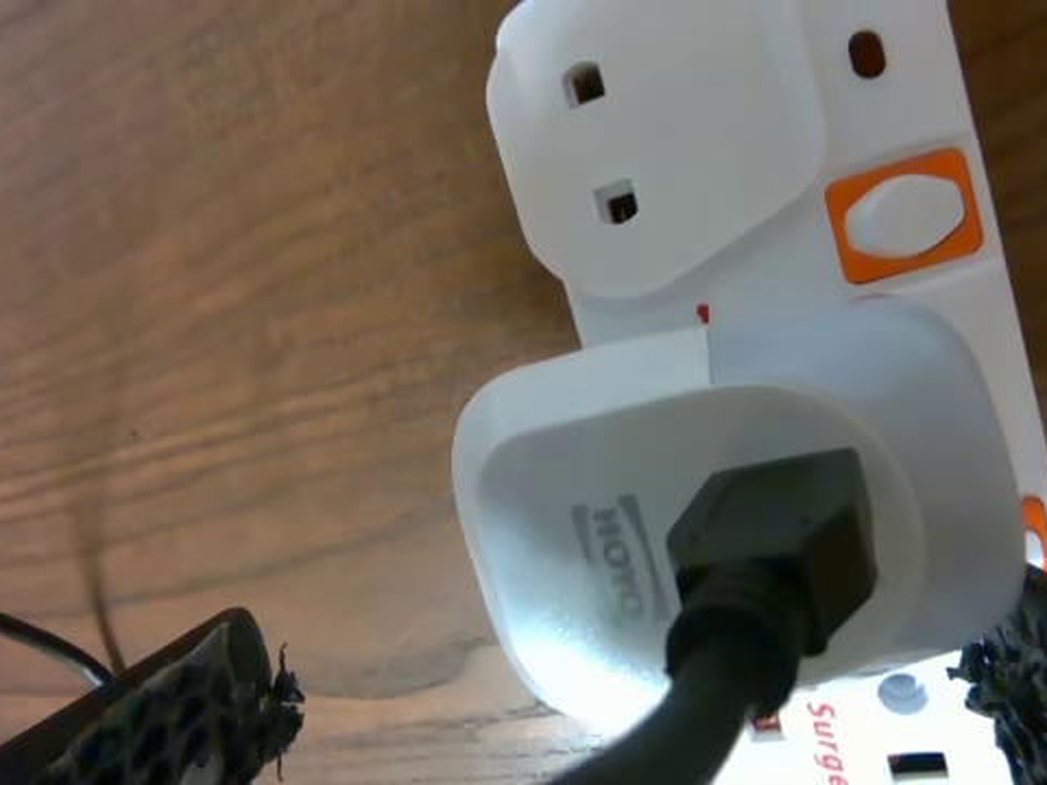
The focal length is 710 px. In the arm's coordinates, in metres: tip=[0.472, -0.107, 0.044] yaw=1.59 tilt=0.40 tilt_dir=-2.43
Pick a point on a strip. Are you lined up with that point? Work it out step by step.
Strip: at (648, 131)
Where the gripper would land: (596, 648)
Offset right in the image ≈ 0.001 m
Offset up in the image ≈ 0.071 m
Image right, in the arm's axes = (cos(yaw), sin(yaw)) = (cos(1.59), sin(1.59)) = (-0.019, 1.000)
Image up, in the arm's axes = (-sin(yaw), cos(yaw)) = (-1.000, -0.019)
Move = offset right × image right + offset up × image up = 0.001 × (-0.019, 1.000) + 0.071 × (-1.000, -0.019) = (-0.071, 0.000) m
Target = tip + move = (0.472, -0.107) + (-0.071, 0.000) = (0.401, -0.107) m
Length of the move = √((-0.071)² + 0.000²) = 0.071 m
Lined up (within 0.02 m)? 0.071 ≥ 0.02, so no
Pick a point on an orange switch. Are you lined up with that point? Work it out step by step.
Orange switch: at (904, 214)
Where the gripper would land: (596, 648)
Offset right in the image ≈ 0.038 m
Offset up in the image ≈ 0.059 m
Image right, in the arm's axes = (cos(yaw), sin(yaw)) = (cos(1.59), sin(1.59)) = (-0.019, 1.000)
Image up, in the arm's axes = (-sin(yaw), cos(yaw)) = (-1.000, -0.019)
Move = offset right × image right + offset up × image up = 0.038 × (-0.019, 1.000) + 0.059 × (-1.000, -0.019) = (-0.060, 0.037) m
Target = tip + move = (0.472, -0.107) + (-0.060, 0.037) = (0.412, -0.070) m
Length of the move = √((-0.060)² + 0.037²) = 0.070 m
Lined up (within 0.02 m)? 0.070 ≥ 0.02, so no
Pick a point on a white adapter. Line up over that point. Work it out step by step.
White adapter: at (559, 472)
Where the gripper would land: (596, 648)
Offset right in the image ≈ -0.003 m
Offset up in the image ≈ 0.026 m
Image right, in the arm's axes = (cos(yaw), sin(yaw)) = (cos(1.59), sin(1.59)) = (-0.019, 1.000)
Image up, in the arm's axes = (-sin(yaw), cos(yaw)) = (-1.000, -0.019)
Move = offset right × image right + offset up × image up = -0.003 × (-0.019, 1.000) + 0.026 × (-1.000, -0.019) = (-0.026, -0.003) m
Target = tip + move = (0.472, -0.107) + (-0.026, -0.003) = (0.446, -0.110) m
Length of the move = √((-0.026)² + (-0.003)²) = 0.026 m
Lined up already (within 0.02 m)? 0.026 ≥ 0.02, so no
